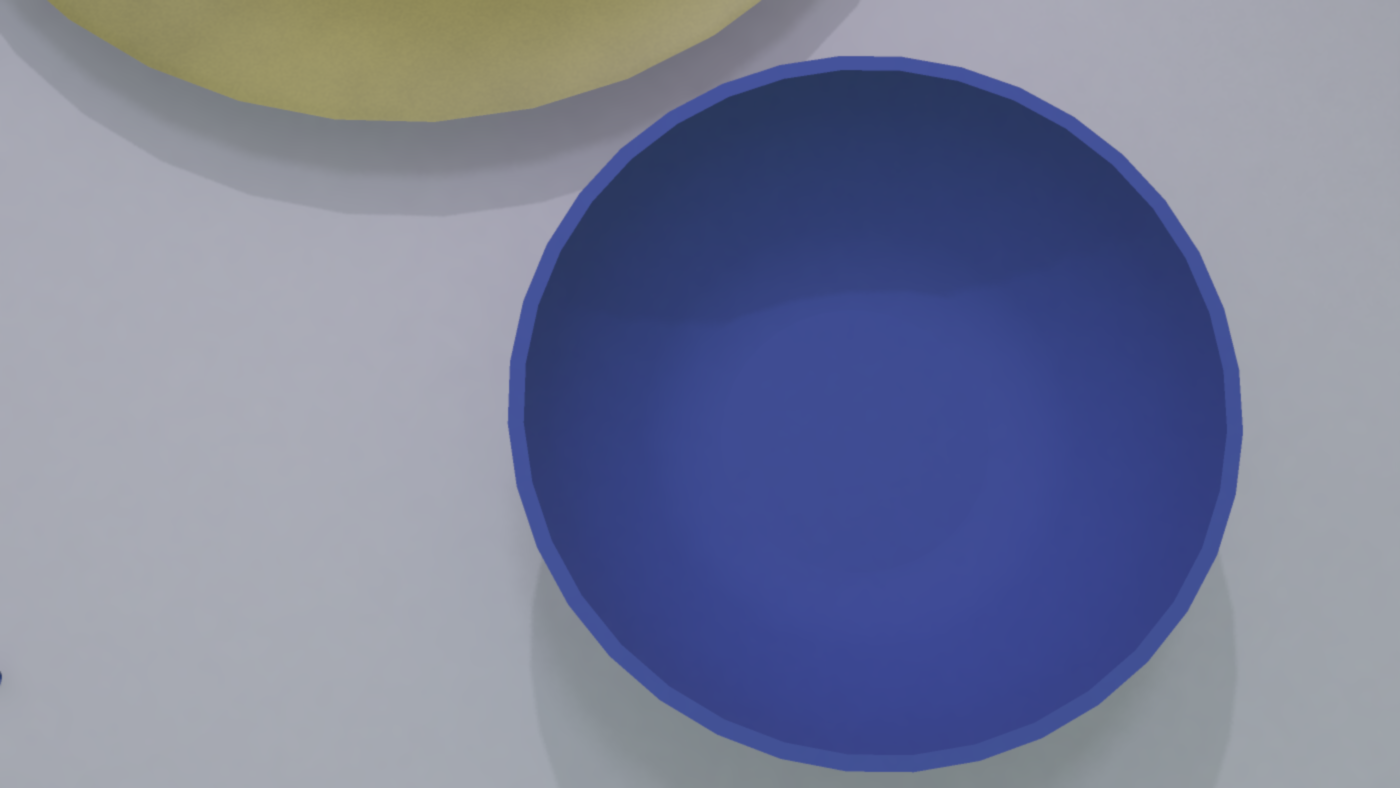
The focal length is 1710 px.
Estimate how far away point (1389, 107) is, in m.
0.38
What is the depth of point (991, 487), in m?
0.36
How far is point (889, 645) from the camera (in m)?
0.34
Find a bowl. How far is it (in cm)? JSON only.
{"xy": [875, 414], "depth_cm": 36.1}
